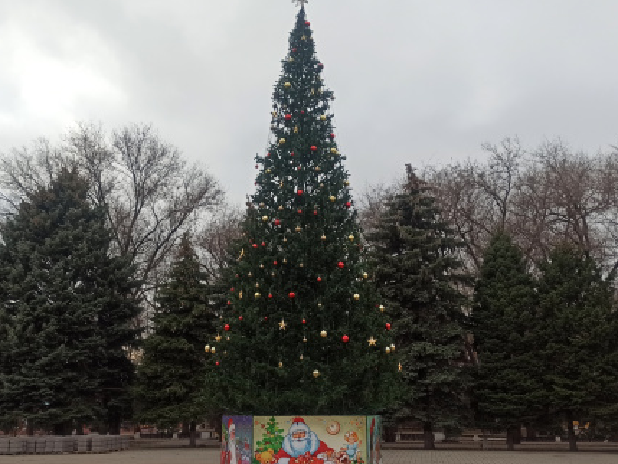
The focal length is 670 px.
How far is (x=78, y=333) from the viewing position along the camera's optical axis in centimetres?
2767

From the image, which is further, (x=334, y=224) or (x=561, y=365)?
(x=561, y=365)

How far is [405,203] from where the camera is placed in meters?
28.2

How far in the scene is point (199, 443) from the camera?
3377 cm

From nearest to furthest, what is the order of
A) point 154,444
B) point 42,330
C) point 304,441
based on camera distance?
1. point 304,441
2. point 42,330
3. point 154,444

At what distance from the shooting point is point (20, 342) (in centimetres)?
2569

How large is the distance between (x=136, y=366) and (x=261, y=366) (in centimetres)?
1789

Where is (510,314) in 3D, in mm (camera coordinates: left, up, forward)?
(-8211, -3378, 27652)

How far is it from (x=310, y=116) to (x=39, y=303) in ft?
52.8

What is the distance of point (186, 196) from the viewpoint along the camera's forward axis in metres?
35.7

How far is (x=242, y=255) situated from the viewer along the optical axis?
50.7 ft

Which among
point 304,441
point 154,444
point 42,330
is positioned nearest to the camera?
point 304,441

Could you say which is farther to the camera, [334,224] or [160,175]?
[160,175]

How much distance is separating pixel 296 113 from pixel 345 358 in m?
5.89

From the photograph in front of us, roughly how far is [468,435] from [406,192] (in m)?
16.8

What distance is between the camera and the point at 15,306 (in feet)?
88.0

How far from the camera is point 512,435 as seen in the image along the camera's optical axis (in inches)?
1095

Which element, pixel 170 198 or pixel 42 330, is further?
pixel 170 198

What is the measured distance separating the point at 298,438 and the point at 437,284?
14.5 metres

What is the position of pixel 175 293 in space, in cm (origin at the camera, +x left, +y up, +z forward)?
(590, -269, 2933)

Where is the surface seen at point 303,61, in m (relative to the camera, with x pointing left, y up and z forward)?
(0.14, 4.17, 16.42)

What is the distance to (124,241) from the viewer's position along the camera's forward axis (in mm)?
35173

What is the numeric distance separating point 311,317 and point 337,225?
2200mm
